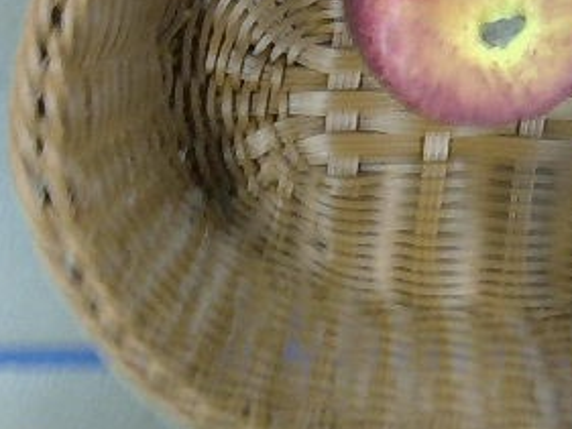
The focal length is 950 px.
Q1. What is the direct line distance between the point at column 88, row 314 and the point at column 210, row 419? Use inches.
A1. 2.0 inches

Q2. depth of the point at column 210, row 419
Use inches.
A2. 12.0 inches

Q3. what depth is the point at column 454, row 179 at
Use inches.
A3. 13.4 inches

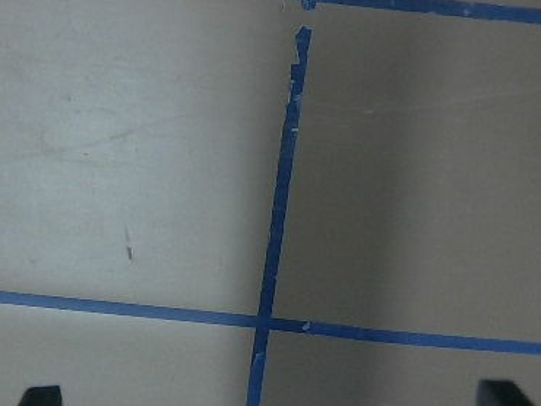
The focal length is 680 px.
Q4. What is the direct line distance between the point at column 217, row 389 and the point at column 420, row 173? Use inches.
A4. 8.8 inches

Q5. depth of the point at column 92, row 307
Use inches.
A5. 19.6 inches

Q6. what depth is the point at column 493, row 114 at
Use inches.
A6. 18.5 inches

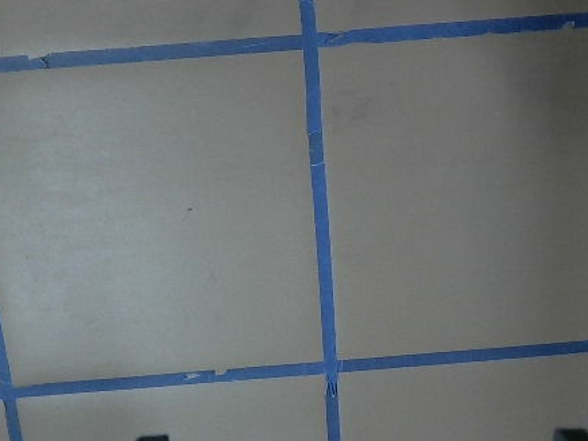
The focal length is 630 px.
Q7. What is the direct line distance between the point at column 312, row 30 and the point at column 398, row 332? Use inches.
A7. 9.0 inches

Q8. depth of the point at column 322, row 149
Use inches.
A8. 17.4 inches

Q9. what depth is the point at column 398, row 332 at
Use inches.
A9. 18.5 inches

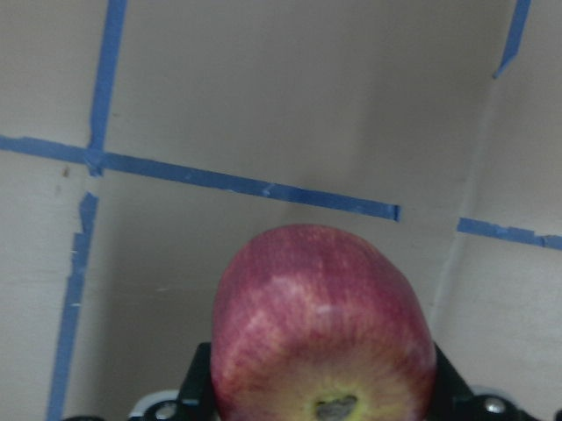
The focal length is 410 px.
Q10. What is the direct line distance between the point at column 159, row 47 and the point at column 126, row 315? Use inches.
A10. 6.5 inches

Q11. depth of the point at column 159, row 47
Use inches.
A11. 9.3 inches

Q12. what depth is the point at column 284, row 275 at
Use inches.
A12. 5.2 inches

